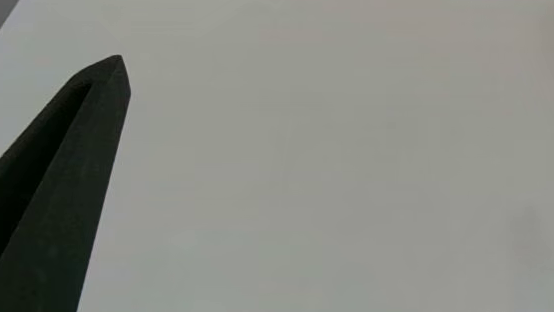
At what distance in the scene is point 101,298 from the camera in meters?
0.313

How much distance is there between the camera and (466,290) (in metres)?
0.303

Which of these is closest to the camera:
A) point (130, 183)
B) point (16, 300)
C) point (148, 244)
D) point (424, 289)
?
point (16, 300)

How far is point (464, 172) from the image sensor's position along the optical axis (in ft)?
1.141

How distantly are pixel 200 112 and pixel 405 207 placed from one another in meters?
0.136

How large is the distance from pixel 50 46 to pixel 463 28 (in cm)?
27.9

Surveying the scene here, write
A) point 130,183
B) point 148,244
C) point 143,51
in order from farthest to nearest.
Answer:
point 143,51, point 130,183, point 148,244

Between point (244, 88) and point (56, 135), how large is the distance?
30.4 cm

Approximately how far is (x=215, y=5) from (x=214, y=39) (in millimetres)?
40

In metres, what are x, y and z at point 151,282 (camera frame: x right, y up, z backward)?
(-0.059, -0.059, -0.317)

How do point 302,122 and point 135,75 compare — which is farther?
point 135,75

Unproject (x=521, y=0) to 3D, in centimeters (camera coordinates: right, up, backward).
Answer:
(17.9, 11.4, -45.0)

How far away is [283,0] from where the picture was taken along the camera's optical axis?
46.1 centimetres

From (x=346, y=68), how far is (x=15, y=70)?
0.693ft

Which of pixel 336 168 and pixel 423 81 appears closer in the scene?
pixel 336 168

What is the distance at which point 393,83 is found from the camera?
397 millimetres

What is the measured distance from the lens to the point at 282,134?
374 millimetres

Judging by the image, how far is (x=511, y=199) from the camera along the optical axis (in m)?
0.335

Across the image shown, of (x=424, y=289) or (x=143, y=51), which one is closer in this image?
(x=424, y=289)

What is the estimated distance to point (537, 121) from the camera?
37.0 cm

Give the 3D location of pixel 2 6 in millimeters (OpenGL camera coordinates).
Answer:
(-385, 212, -927)

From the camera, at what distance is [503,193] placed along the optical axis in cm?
33.7

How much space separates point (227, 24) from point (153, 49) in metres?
0.054
